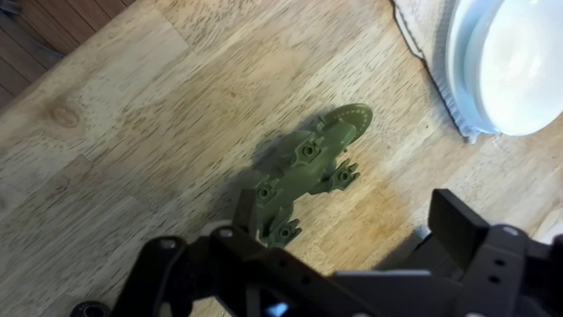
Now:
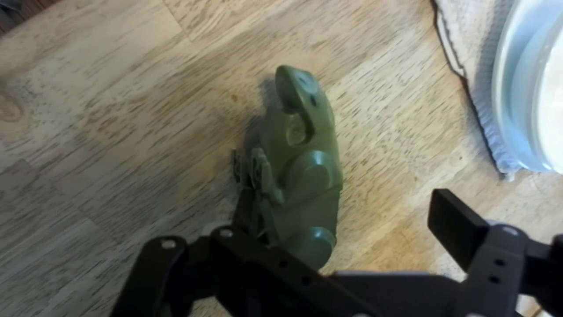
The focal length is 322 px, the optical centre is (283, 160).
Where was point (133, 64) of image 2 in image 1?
[154, 75]
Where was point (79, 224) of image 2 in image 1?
[125, 200]
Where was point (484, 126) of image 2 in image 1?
[446, 98]
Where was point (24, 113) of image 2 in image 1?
[80, 120]
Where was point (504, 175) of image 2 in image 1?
[467, 138]
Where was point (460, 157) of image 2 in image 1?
[426, 126]
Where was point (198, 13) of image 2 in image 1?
[199, 32]
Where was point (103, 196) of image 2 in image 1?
[140, 178]
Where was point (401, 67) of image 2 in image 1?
[368, 56]
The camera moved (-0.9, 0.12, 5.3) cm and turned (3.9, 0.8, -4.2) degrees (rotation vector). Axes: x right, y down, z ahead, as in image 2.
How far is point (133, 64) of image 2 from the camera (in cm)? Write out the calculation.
Match in image 1: (154, 75)
Lens distortion: small
Without the rotation = (154, 75) rotated by (-3.9, -0.8, 4.2) degrees = (157, 88)
Disparity in x = 157 − 133 = 24 px
Pixels from centre = 157 − 283 = -126 px
Depth = (focal length × move right − pixels from centre × move ahead) / disparity = (322 × (-0.9) − (-126) × 5.3) / 24 = (-289.8 − (-667.8)) / 24 = 378 / 24 = 15.8 cm
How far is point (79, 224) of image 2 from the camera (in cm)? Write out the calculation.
Match in image 1: (125, 200)
Lens distortion: small
Without the rotation = (125, 200) rotated by (-3.9, -0.8, 4.2) degrees = (114, 211)
Disparity in x = 114 − 79 = 35 px
Pixels from centre = 114 − 283 = -169 px
Depth = (focal length × move right − pixels from centre × move ahead) / disparity = (322 × (-0.9) − (-169) × 5.3) / 35 = (-289.8 − (-895.7)) / 35 = 605.9 / 35 = 17.3 cm
